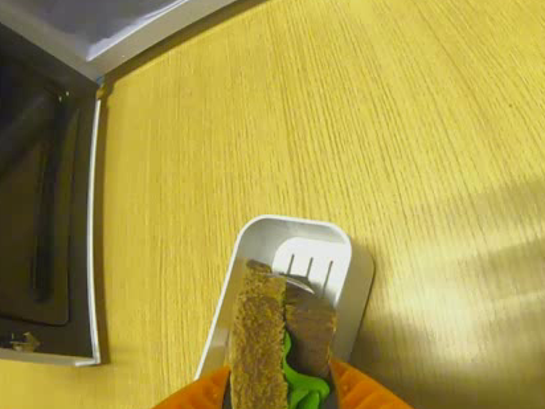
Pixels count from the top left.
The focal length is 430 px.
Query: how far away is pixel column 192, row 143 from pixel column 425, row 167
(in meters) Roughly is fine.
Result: 0.20 meters
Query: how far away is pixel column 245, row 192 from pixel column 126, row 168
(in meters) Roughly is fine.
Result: 0.15 meters
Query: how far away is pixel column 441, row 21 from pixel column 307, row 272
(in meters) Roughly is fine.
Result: 0.23 meters
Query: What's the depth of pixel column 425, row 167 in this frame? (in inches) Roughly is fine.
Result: 10 inches
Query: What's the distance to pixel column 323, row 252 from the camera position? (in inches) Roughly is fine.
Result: 10 inches
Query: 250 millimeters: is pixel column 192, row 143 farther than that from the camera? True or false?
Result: True
